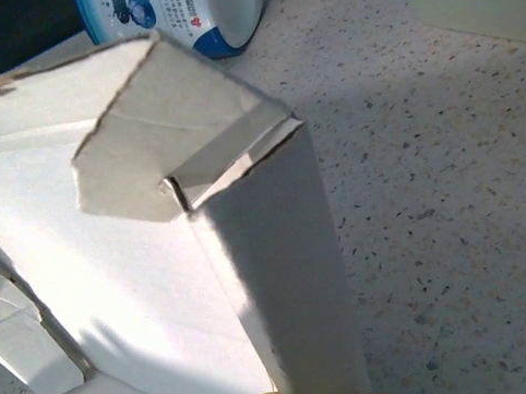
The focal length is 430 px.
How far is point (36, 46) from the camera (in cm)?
58.2
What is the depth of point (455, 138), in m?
0.182
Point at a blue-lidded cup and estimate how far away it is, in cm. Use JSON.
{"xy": [215, 24], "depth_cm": 26.6}
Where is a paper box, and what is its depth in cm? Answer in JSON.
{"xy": [162, 293], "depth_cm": 14.2}
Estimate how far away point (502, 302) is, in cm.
14.6
